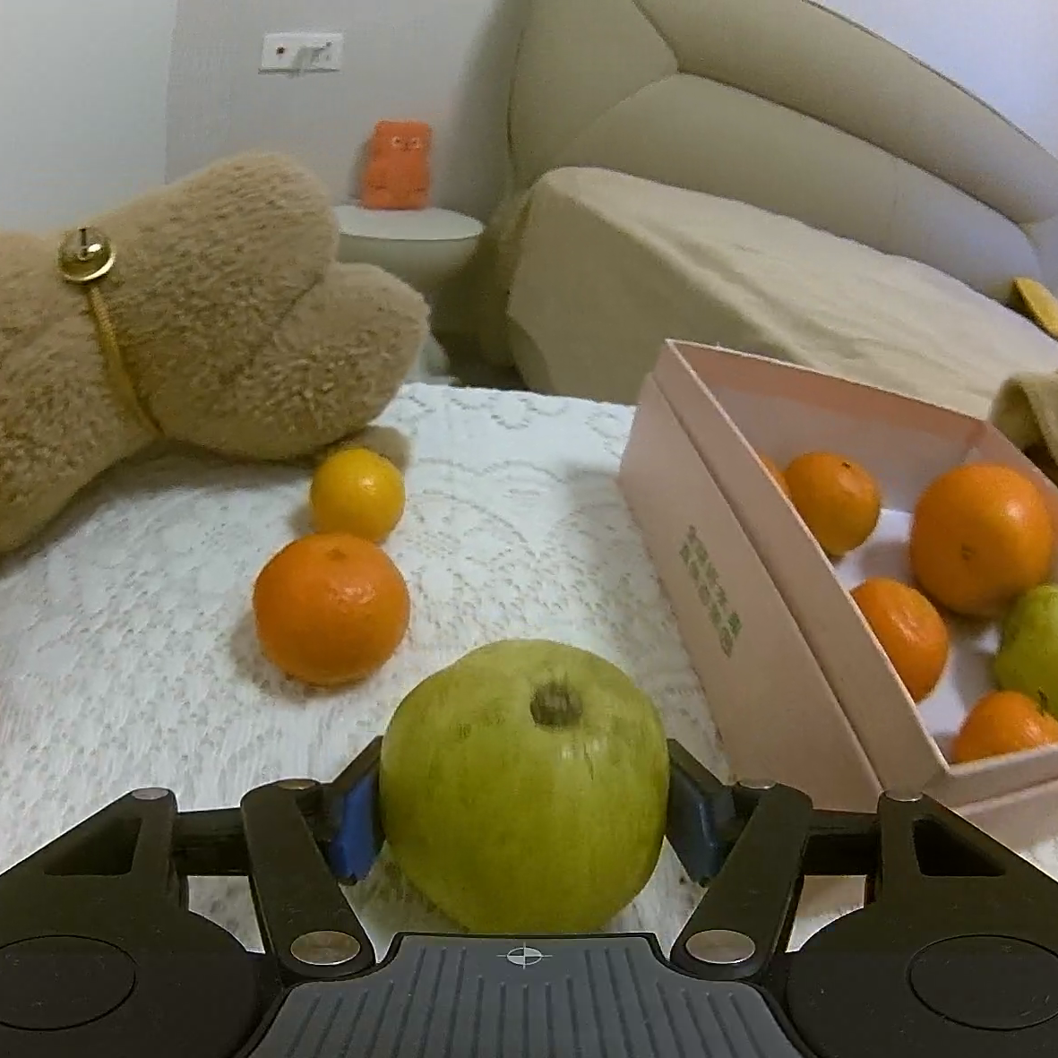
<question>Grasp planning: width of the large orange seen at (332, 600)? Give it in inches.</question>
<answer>1.6 inches</answer>
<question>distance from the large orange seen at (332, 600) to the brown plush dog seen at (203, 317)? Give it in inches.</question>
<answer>4.0 inches</answer>
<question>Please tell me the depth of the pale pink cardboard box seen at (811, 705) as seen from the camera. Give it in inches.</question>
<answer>5.7 inches</answer>
